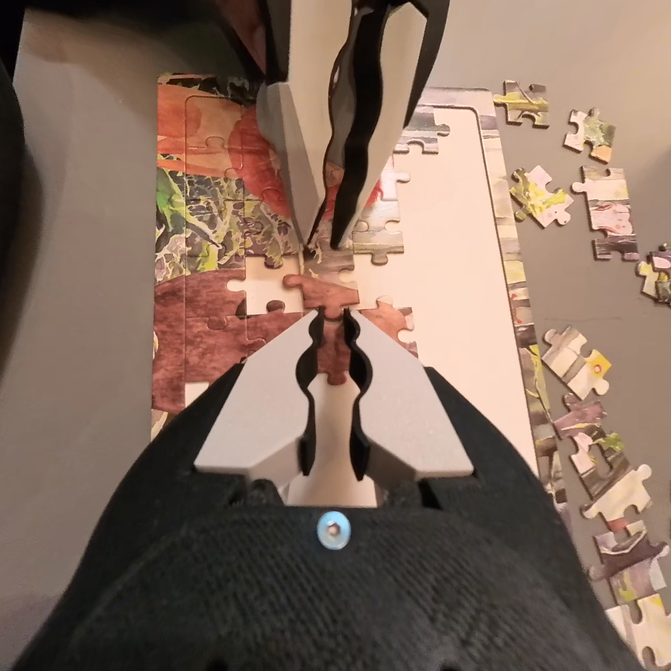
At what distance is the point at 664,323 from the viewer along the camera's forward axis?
0.596 ft

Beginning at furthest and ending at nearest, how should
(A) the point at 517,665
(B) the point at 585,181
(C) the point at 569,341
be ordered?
(B) the point at 585,181, (C) the point at 569,341, (A) the point at 517,665

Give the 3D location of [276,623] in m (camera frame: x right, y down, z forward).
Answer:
(-0.008, 0.041, 0.040)

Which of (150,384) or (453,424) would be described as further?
(150,384)

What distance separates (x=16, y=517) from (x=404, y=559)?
0.600 feet

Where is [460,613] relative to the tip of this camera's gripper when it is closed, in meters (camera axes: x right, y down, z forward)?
(0.018, 0.055, -0.112)

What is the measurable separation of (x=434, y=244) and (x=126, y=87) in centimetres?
20.8

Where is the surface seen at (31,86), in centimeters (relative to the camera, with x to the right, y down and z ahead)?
(-17.5, -14.4, 16.2)

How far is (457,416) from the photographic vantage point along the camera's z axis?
0.076 m

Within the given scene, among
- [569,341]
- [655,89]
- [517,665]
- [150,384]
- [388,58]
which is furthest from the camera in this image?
[655,89]

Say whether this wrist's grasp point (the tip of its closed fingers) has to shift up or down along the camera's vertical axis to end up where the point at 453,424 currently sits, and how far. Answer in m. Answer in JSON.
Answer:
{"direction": "down", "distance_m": 0.038}

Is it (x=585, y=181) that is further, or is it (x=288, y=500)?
(x=585, y=181)

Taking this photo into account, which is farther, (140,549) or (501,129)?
(501,129)

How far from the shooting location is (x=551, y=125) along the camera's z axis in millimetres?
199

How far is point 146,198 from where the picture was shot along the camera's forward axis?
6.25 inches

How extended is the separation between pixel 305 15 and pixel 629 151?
244 mm

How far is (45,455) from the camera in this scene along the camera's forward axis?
133 millimetres

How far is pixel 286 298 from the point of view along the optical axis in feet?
0.521

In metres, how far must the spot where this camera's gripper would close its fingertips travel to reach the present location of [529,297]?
0.124

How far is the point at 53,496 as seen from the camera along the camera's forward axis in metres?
0.131

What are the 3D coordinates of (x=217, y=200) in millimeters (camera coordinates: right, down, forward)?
(-68, -78, 163)

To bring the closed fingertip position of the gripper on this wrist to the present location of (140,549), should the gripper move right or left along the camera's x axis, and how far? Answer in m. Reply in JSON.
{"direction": "left", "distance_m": 0.035}

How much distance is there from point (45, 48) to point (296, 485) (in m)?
0.290

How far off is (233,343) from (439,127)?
0.192 metres

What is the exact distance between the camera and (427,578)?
44 millimetres

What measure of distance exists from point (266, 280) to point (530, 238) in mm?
171

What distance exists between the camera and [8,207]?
0.461 feet
